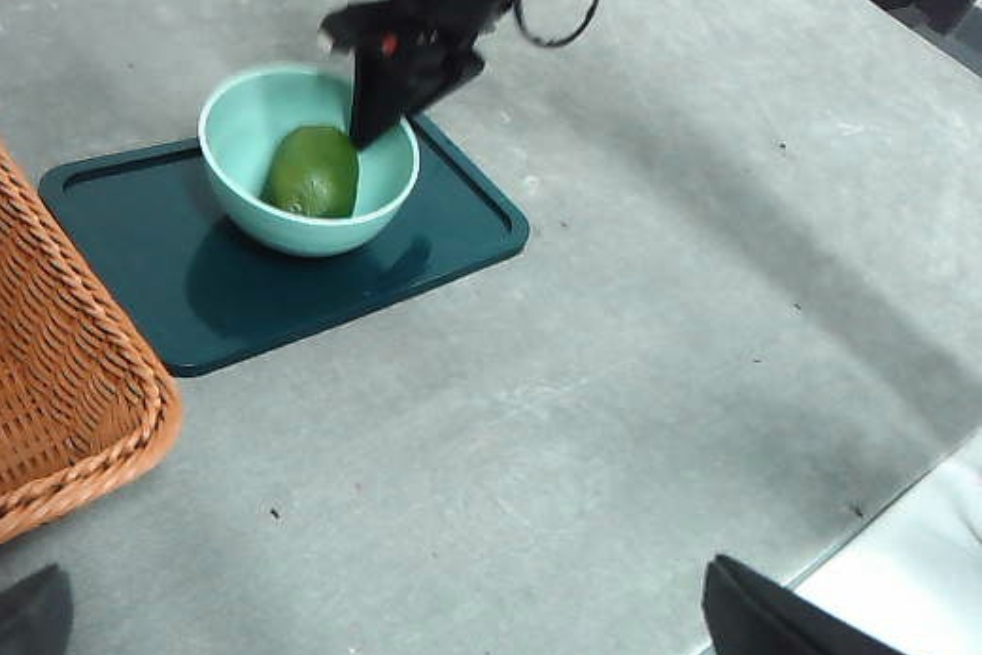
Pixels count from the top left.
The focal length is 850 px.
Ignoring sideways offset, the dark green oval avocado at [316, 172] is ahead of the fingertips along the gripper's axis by 14.7in.
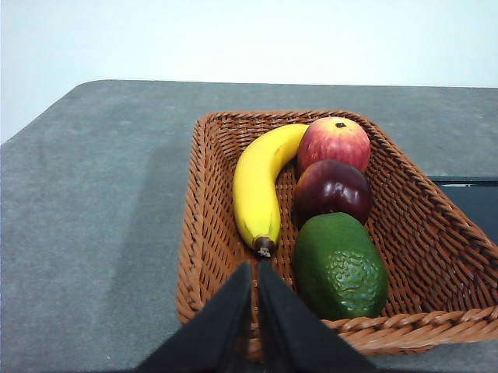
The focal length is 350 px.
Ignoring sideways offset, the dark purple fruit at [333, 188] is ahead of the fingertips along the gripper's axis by 6.0in.
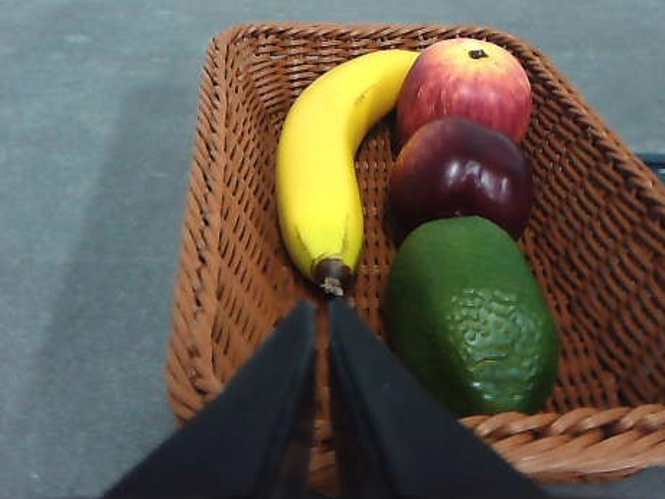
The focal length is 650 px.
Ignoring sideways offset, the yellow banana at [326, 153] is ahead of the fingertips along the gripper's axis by 7.0in.
